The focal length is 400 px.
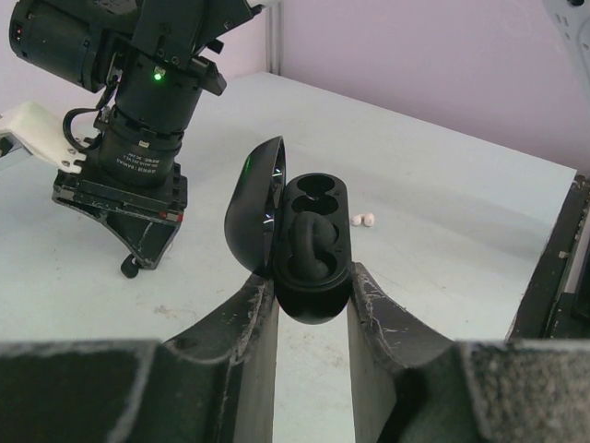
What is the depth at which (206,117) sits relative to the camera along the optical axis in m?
0.730

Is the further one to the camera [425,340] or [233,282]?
[233,282]

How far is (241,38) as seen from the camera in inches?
34.67

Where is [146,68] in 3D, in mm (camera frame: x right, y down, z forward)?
(-103, -106, 282)

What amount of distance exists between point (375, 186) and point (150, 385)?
0.539 metres

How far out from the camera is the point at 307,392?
1.019ft

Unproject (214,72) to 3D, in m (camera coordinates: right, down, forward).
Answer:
(-0.060, -0.111, 0.301)

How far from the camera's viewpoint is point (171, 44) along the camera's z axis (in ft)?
0.871

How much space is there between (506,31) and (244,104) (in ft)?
1.591

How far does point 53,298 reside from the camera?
383mm

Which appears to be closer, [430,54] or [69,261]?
[69,261]

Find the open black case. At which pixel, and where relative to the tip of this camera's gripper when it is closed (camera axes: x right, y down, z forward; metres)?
(310,249), offset (-0.004, -0.010, -0.031)

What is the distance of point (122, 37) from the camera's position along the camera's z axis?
0.280 m

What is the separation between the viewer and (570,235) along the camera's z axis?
499 millimetres

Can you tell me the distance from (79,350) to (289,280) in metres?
0.083

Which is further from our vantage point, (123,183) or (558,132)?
(558,132)

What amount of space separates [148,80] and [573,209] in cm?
57.6

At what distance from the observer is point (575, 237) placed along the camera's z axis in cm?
49.7
